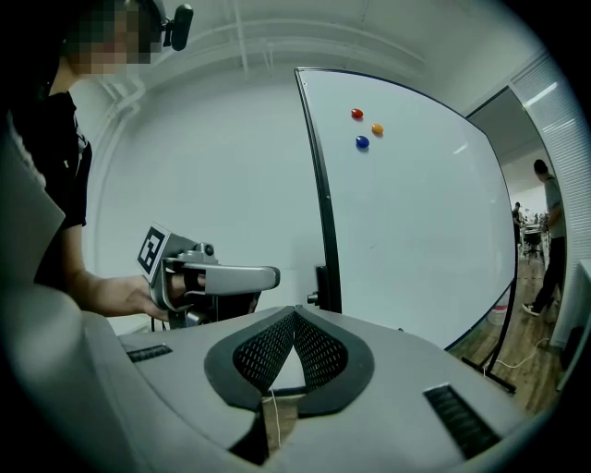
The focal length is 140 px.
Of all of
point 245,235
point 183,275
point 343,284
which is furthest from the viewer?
point 245,235

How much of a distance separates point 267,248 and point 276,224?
5.95 inches

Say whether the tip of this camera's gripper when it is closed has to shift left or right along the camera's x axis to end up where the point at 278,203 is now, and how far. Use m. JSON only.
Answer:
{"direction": "left", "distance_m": 0.096}

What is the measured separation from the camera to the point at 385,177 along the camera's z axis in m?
0.241

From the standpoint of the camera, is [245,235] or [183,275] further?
[245,235]

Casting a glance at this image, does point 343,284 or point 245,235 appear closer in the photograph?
point 343,284

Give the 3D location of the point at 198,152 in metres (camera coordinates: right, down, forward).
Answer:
(-0.712, -0.591, 0.806)

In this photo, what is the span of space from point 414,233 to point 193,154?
1.281 m

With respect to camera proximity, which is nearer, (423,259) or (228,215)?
(423,259)

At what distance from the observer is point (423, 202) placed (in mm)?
239

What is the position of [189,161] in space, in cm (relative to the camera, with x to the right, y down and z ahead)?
(-77.1, -52.9, 79.9)

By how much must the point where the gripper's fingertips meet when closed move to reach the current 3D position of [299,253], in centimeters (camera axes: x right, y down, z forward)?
(2.6, 5.6, 67.1)

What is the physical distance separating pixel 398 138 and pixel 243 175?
2.629 ft

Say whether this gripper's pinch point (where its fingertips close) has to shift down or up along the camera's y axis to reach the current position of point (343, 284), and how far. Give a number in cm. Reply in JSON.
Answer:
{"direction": "down", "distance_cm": 3.2}

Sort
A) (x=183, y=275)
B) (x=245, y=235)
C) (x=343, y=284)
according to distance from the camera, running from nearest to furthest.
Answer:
(x=183, y=275), (x=343, y=284), (x=245, y=235)

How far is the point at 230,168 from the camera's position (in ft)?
2.610

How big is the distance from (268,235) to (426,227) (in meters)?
0.701

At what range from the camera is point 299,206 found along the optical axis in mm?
785

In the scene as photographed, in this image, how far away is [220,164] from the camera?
0.795 metres

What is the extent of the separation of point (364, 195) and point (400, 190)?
8.8cm

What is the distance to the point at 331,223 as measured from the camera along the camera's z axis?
23.0cm

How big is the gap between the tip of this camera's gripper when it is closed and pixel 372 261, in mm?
189

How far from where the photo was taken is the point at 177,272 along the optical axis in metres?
0.129

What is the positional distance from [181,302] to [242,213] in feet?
2.347

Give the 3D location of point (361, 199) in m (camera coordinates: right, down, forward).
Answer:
(0.119, -0.064, 0.237)

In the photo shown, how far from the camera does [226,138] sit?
31.97 inches

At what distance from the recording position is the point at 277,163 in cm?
79.6
